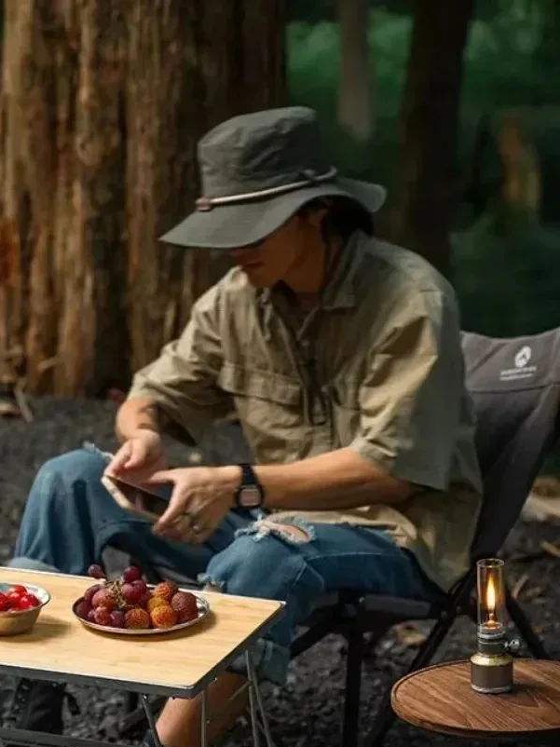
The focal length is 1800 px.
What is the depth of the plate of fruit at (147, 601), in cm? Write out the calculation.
Edges: (72, 607), (208, 607)
Real span ≈ 26.1 cm
Span in pixels = 208 − 72 = 136 px
Depth = focal length × real span / span in pixels = 1800 × 26.1 / 136 = 345.4 cm
